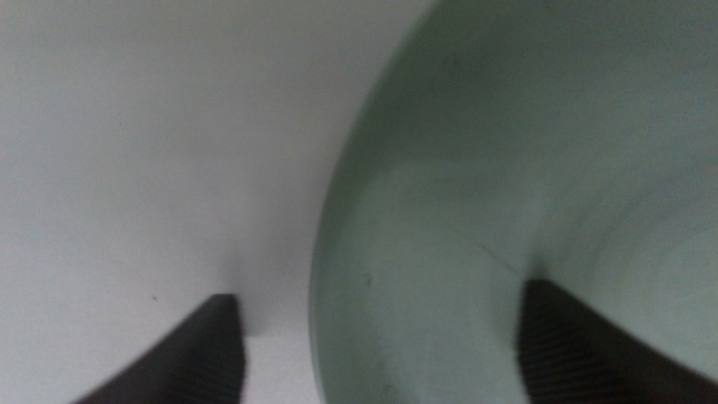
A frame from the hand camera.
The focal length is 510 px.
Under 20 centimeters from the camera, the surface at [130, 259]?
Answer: Yes
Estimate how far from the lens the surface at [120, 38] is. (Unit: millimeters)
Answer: 111 millimeters
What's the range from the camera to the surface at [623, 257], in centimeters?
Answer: 11.7 centimeters
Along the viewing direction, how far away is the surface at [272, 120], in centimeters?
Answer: 11.3 centimeters
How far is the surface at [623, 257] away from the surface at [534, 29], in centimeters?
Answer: 5.6 centimeters
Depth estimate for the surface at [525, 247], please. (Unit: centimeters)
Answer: 11.7 centimeters
